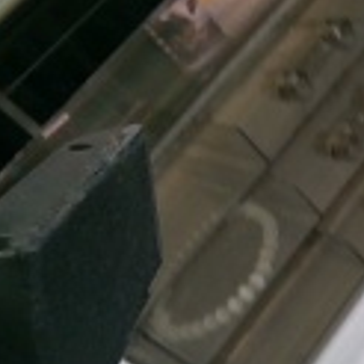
Q1. Looking at this photo, is point <81, 314> or point <250, 57> farther from where the picture was taken?
A1. point <250, 57>

Q2. What depth would a depth sensor at the camera report for the box at <321, 131>? Answer in mm.
A2. 234

Q3. Compute the norm of the vector from the box at <321, 131> to point <270, 196>. Answer in mm.
A3. 31

Q4. From the camera, how far is point <196, 229>? Answer in mm.
A4. 218

Q5. What's the range from the camera to point <226, 134>? Answer in mm.
A5. 217

Q6. Point <99, 19> nearer to the lens than point <270, 196>? Return a boolean.
A6. false

